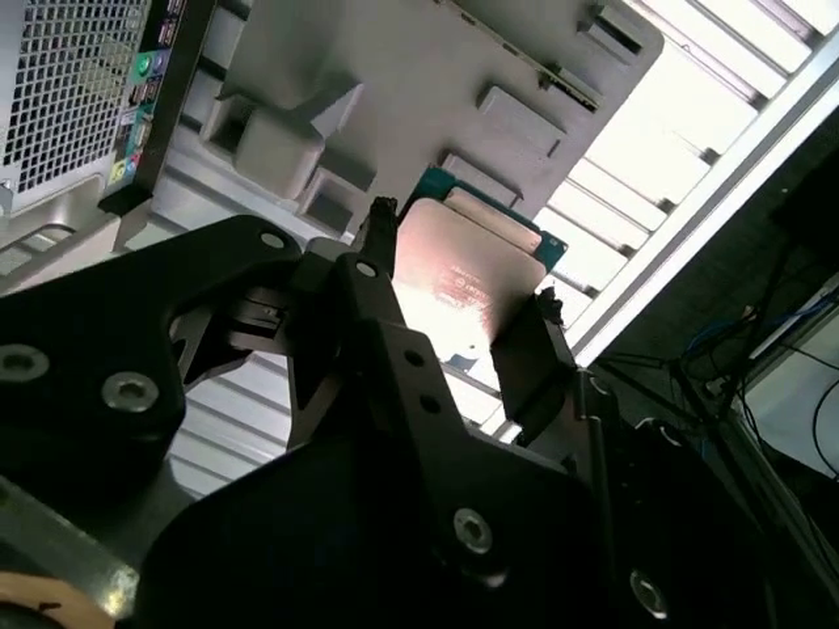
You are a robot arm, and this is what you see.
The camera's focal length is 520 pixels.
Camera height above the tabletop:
353 millimetres.
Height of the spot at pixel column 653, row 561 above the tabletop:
307 millimetres.
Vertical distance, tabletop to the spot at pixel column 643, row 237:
0 millimetres.
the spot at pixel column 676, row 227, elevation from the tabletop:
0 millimetres.
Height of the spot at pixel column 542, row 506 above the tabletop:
300 millimetres.
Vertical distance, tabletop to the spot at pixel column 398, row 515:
309 millimetres.
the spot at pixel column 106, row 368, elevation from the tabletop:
302 millimetres.
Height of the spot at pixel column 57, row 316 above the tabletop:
296 millimetres.
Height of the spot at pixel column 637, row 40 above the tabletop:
31 millimetres.
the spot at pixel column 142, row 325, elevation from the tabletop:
292 millimetres.
